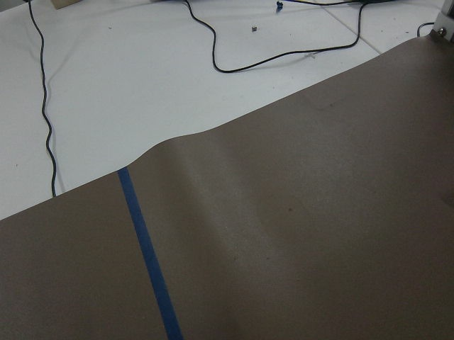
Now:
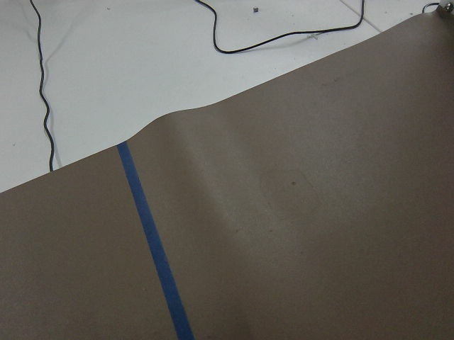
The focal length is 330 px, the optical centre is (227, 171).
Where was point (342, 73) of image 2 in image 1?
[338, 98]
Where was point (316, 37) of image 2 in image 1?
[314, 56]
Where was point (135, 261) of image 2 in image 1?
[134, 289]
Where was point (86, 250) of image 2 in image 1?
[87, 277]
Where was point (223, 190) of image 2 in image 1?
[221, 217]
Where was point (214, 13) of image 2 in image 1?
[213, 32]
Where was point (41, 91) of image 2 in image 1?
[44, 111]
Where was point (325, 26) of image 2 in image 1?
[323, 45]
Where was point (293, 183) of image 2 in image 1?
[290, 210]
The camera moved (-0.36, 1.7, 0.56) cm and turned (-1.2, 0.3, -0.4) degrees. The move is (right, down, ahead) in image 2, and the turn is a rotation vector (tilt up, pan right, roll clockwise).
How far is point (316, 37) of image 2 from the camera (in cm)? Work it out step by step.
Match in image 1: (314, 56)
Lens distortion: small
With the camera's turn undone = (314, 56) rotated by (1.2, -0.3, 0.4) degrees = (314, 49)
Shift in y = 49 - 37 = 12 px
Pixels from centre = 49 - 171 = -122 px
Depth = (focal length · move down - pixels from centre · move ahead) / shift = (330 · 1.7 - (-122) · 0.56) / 12 = (561 - (-68.32)) / 12 = 629.32 / 12 = 52.4 cm
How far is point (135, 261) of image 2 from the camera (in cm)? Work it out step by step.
Match in image 1: (134, 289)
Lens distortion: small
With the camera's turn undone = (134, 289) rotated by (1.2, -0.3, 0.4) degrees = (132, 281)
Shift in y = 281 - 261 = 20 px
Pixels from centre = 281 - 171 = 110 px
Depth = (focal length · move down - pixels from centre · move ahead) / shift = (330 · 1.7 - 110 · 0.56) / 20 = (561 - 61.6) / 20 = 499.4 / 20 = 25.0 cm
